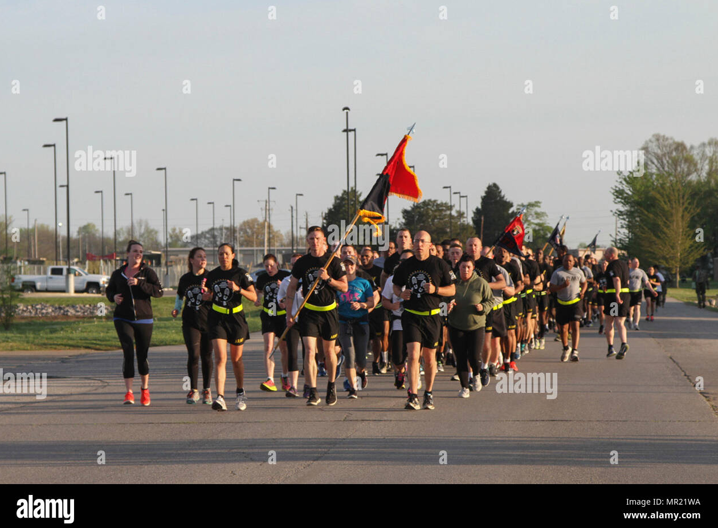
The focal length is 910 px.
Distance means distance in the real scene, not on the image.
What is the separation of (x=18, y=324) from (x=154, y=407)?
20.7 metres

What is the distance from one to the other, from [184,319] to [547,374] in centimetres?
574

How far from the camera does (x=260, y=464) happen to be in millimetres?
7264

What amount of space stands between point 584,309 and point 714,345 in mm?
6417

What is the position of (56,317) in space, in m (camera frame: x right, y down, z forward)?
(-11.79, 2.08, 35.43)

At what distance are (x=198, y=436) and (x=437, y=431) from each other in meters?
2.29

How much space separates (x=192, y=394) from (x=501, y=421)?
3.80 m

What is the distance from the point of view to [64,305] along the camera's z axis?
136 ft

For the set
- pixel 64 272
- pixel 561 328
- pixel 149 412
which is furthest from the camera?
pixel 64 272

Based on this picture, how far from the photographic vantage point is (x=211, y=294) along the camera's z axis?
1041 centimetres

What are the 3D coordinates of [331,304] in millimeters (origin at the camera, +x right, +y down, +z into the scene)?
(-316, 470, 10618)

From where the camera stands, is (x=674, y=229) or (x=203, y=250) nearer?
(x=203, y=250)

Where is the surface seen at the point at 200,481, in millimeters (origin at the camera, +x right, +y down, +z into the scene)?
(-1154, 1581, 6608)

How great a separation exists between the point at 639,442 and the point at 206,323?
5.11 meters

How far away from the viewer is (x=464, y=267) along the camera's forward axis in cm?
1125

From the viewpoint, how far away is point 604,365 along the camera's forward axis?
14.8 m

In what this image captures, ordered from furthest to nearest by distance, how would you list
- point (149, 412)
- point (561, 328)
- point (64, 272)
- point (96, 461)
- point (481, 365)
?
point (64, 272) > point (561, 328) > point (481, 365) > point (149, 412) > point (96, 461)

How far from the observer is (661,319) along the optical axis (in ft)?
92.8

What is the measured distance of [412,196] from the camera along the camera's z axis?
13.7 meters

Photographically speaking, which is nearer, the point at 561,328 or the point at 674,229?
the point at 561,328

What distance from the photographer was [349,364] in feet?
37.3

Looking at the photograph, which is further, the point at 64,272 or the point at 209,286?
the point at 64,272
